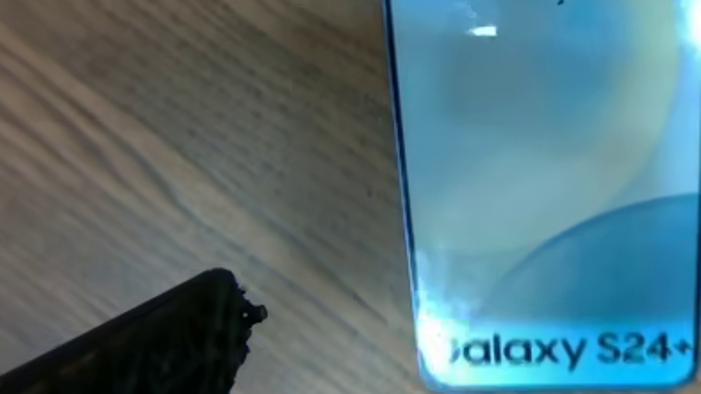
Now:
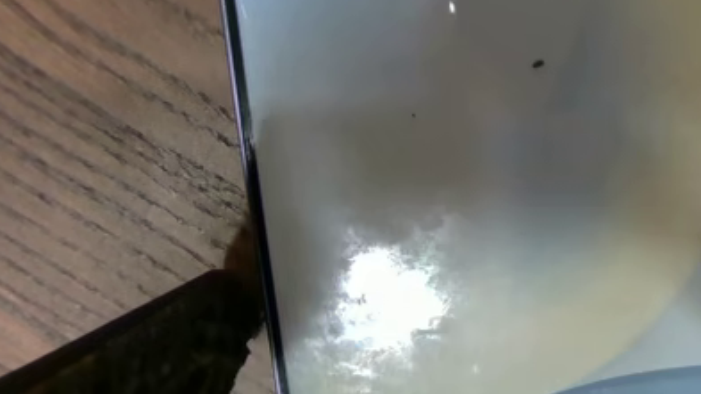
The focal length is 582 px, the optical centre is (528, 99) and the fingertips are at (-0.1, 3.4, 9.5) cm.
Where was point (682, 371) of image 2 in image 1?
[663, 200]
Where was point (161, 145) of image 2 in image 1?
[333, 76]
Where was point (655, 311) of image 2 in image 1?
[637, 165]
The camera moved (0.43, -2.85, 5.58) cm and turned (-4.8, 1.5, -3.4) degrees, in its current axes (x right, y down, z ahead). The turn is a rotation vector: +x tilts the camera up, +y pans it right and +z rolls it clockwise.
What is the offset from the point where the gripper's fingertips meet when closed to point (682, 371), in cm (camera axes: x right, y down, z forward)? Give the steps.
Same point in image 1: (663, 200)
Lens distortion: small
Without the rotation = (663, 200) rotated by (4.8, -1.5, 3.4) degrees = (641, 157)
Disparity in y = 157 − 371 = -214 px
Pixels from centre = 157 − 99 = 58 px
Depth = (focal length × move down − pixels from centre × move ahead) / disparity = (582 × (-2.85) − 58 × 5.58) / (-214) = (-1658.7 − 323.64) / (-214) = -1982.34 / (-214) = 9.3 cm
Right of the camera = (x − centre x) × depth / focal length = (682 − 528) × 9.3 / 582 = 2.5 cm
Down from the camera = (y − centre y) × depth / focal length = (371 − 99) × 9.3 / 582 = 4.3 cm
Offset = (right, down, depth) − fingertips = (2.5, 4.3, 9.3) − (-0.1, 3.4, 9.5) = (2.6, 0.9, -0.2) cm
Between the fingers? maybe
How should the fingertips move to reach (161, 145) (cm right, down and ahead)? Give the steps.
Same point in image 1: (333, 76)
Lens distortion: small
Without the rotation = (333, 76) rotated by (4.8, -1.5, 3.4) degrees = (318, 14)
Disparity in x = 318 − 161 = 157 px
Pixels from centre = 318 − 528 = -210 px
Depth = (focal length × move right − pixels from centre × move ahead) / disparity = (582 × 0.43 − (-210) × 5.58) / 157 = (250.26 − (-1171.8)) / 157 = 1422.06 / 157 = 9.1 cm
Right of the camera = (x − centre x) × depth / focal length = (161 − 528) × 9.1 / 582 = -5.7 cm
Down from the camera = (y − centre y) × depth / focal length = (145 − 99) × 9.1 / 582 = 0.7 cm
Offset = (right, down, depth) − fingertips = (-5.7, 0.7, 9.1) − (-0.1, 3.4, 9.5) = (-5.6, -2.7, -0.4) cm
Between the fingers? no
